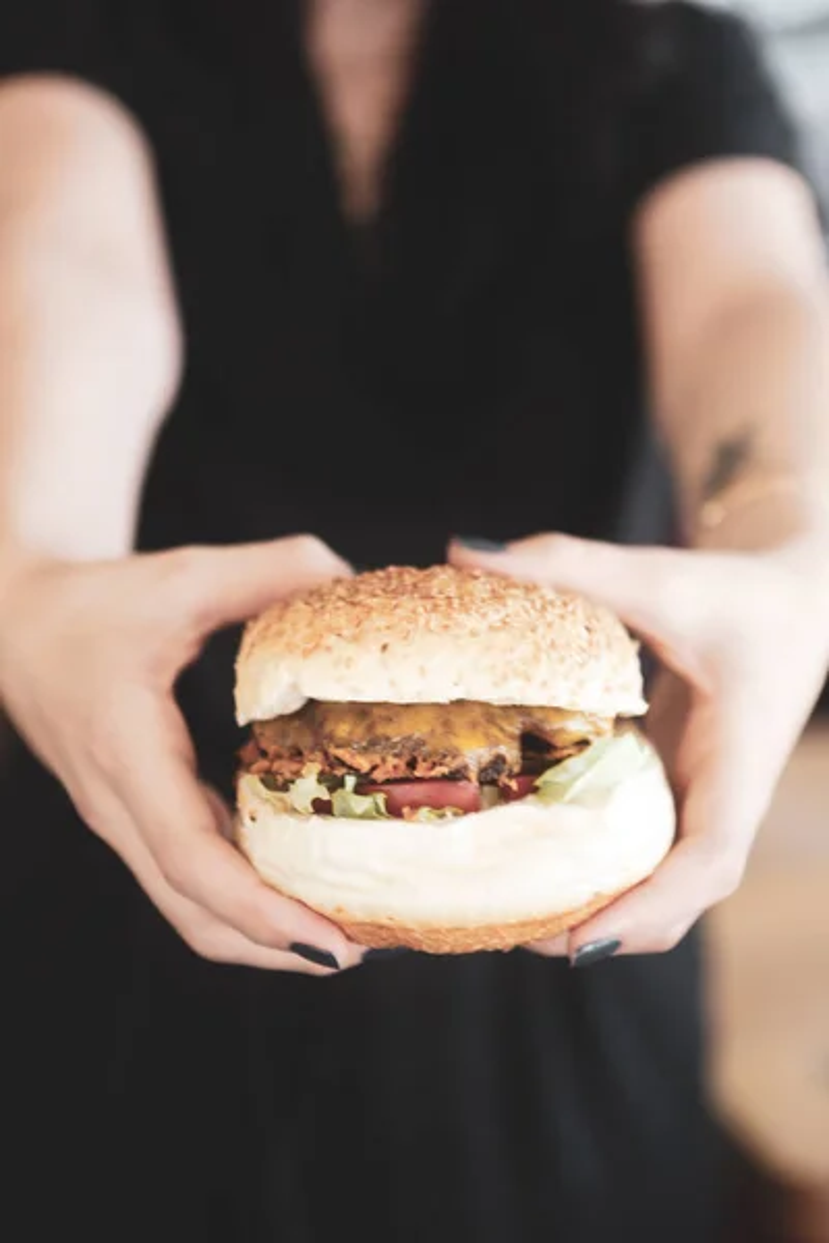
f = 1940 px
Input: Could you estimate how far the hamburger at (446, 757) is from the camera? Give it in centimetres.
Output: It's 49.4 centimetres away.
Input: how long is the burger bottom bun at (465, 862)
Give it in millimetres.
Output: I'd put the burger bottom bun at (465, 862) at 101 millimetres.
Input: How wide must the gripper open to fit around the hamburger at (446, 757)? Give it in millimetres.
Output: Probably around 114 millimetres.
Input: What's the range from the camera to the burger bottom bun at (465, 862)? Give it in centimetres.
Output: Somewhere near 48.1 centimetres.
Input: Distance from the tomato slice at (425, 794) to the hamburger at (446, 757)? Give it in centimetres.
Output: Close to 1.1 centimetres.
